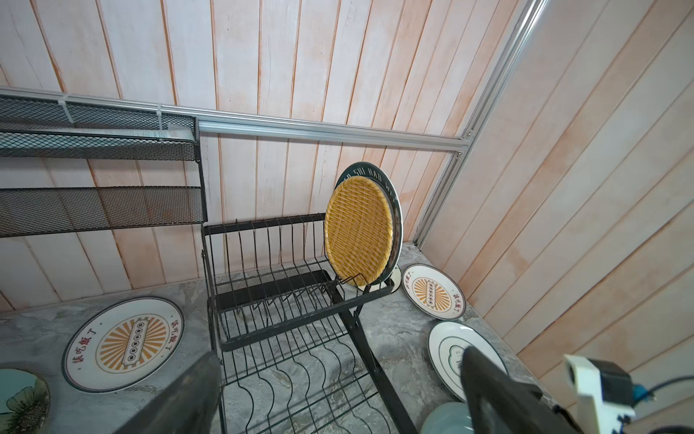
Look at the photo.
Along the tool axis, the larger dark-rimmed plate near column 378, row 179 sits beyond the tool tip by 30.4 centimetres.
For alignment with the larger dark-rimmed plate near column 378, row 179, the direction of travel is right.
